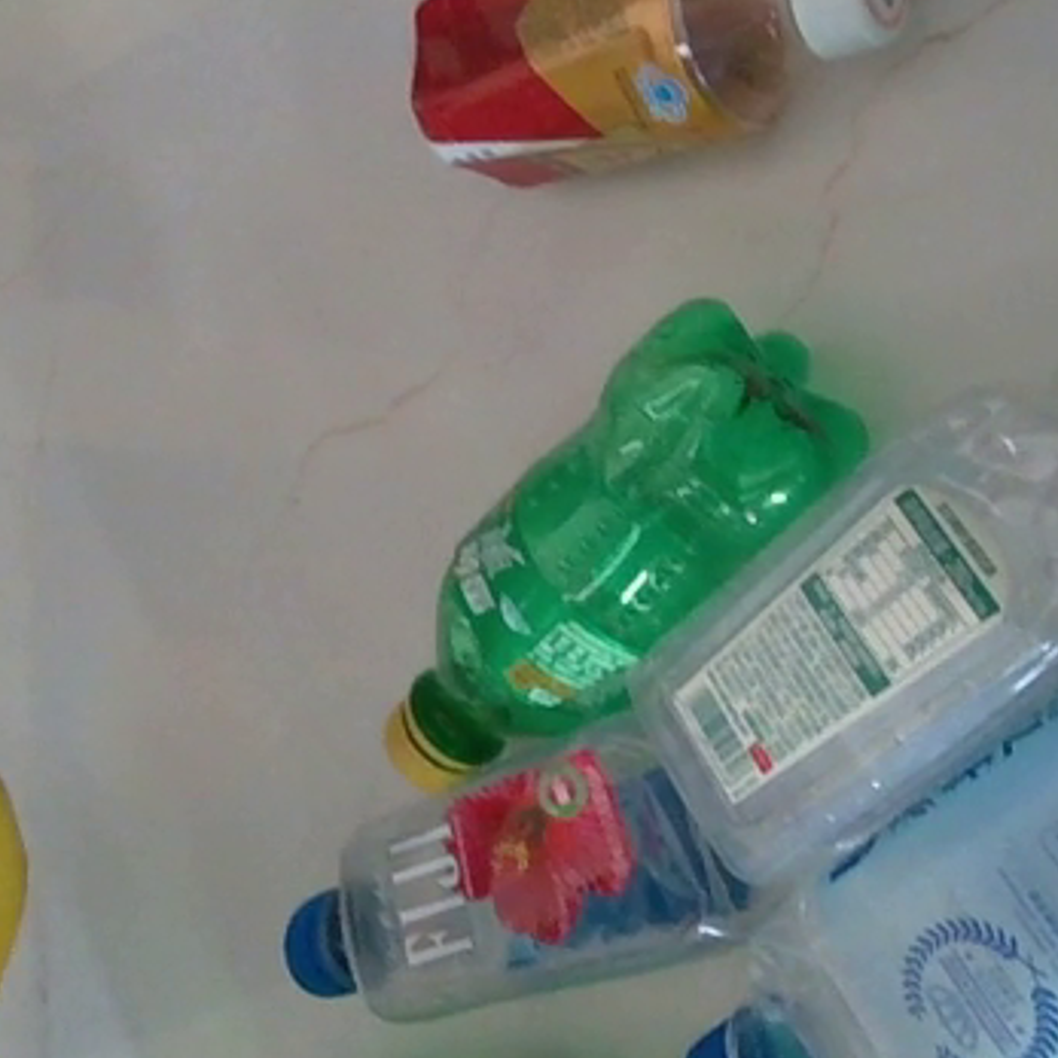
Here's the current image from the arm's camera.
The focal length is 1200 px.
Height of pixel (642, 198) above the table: 0.0 centimetres.
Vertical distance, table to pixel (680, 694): 5.9 centimetres.
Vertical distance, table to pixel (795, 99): 0.0 centimetres.
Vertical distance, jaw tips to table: 19.6 centimetres.
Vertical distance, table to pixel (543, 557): 5.9 centimetres.
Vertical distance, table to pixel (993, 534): 5.6 centimetres.
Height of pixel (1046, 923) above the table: 5.7 centimetres.
